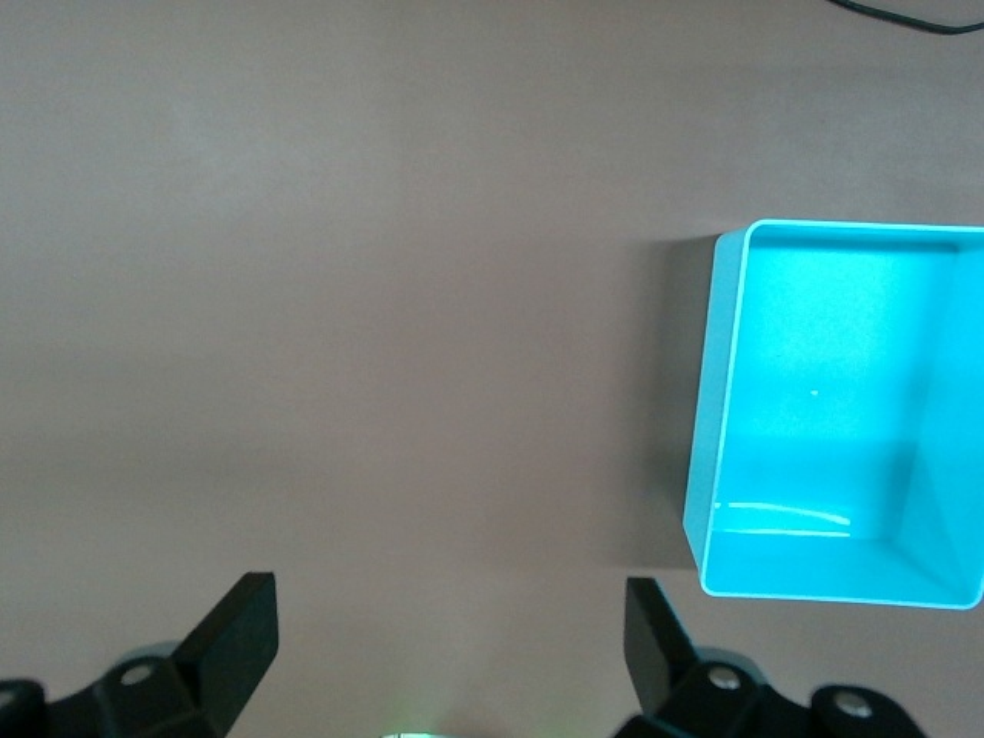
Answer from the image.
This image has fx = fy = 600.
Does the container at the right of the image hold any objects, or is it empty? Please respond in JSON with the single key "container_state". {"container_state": "empty"}
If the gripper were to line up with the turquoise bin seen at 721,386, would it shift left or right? right
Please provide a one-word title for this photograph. Workspace
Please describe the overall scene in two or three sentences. The photograph looks down on a plain greyish-brown surface, with a bright blue rectangular plastic bin at the right that is partly cut off by the frame. Two black gripper fingers extend into view from the bottom edge, one on the left and one on the right. A section of dark cable is visible in the upper right corner, and a small bright greenish-white item just enters the frame at the bottom.
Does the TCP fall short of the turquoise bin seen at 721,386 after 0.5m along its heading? no
